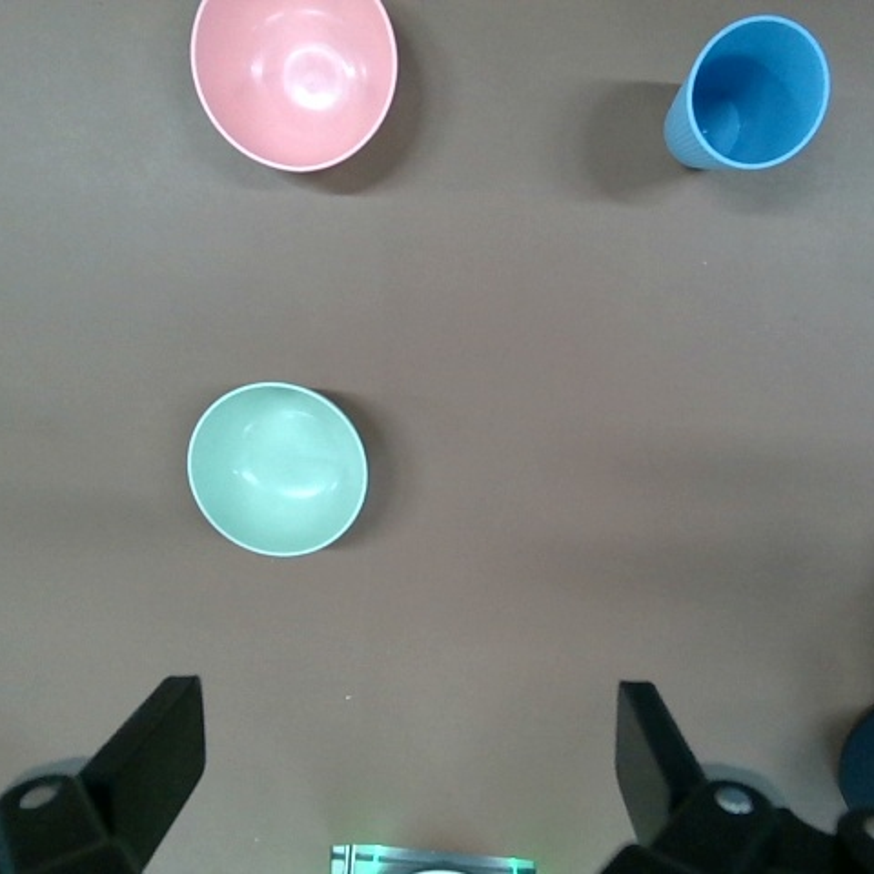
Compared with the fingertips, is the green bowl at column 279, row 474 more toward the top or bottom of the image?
top
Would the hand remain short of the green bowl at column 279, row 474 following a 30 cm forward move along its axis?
yep
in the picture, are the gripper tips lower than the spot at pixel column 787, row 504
yep
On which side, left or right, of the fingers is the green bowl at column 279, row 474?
left
